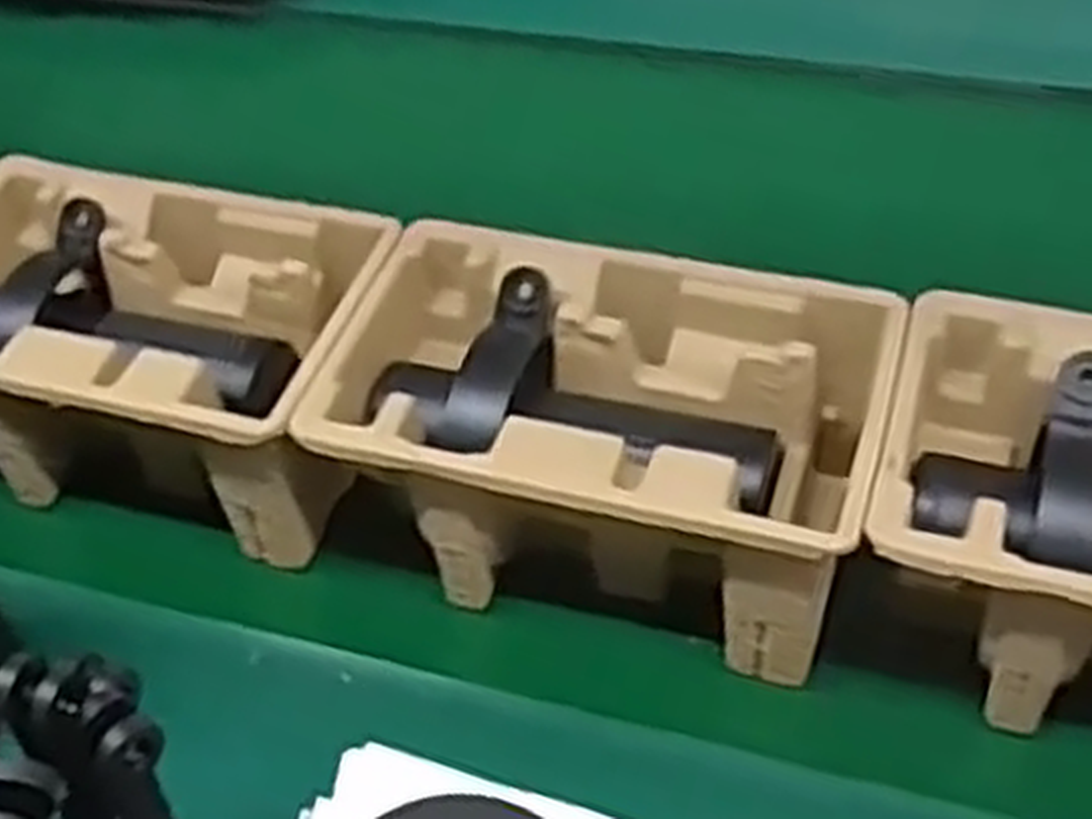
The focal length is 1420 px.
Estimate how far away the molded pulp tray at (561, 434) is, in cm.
61.4
